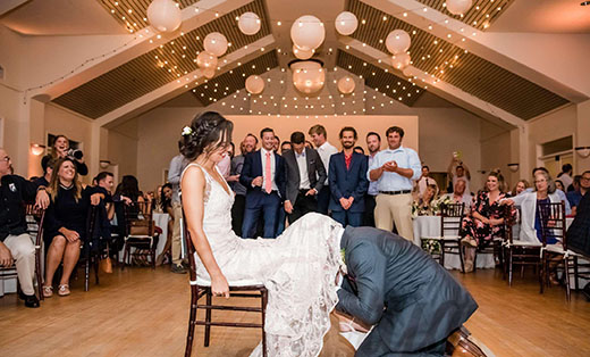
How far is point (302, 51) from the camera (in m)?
8.133
